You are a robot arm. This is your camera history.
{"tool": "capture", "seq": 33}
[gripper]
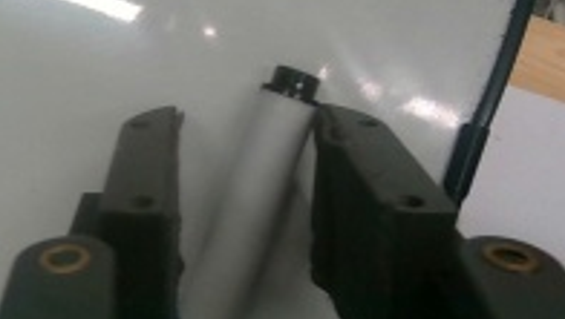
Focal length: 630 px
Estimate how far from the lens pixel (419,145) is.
11.1 cm
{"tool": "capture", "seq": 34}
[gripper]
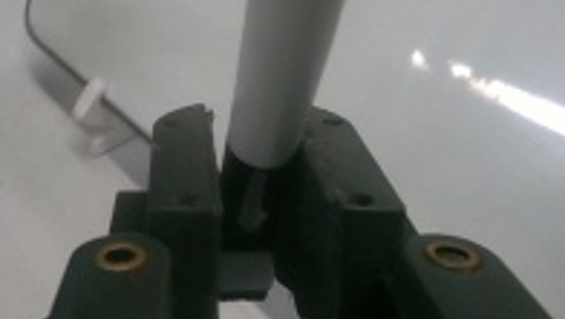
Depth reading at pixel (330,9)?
7.3 cm
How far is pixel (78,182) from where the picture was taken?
29.9 cm
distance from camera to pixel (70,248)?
26.8 cm
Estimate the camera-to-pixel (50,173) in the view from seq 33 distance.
10.3 cm
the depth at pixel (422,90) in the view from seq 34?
19.7 cm
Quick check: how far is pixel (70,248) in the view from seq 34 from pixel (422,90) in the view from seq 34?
16.4 cm
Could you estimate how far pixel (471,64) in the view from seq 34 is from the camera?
19.0 cm
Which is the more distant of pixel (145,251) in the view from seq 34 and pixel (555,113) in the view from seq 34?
Pixel (555,113) in the view from seq 34
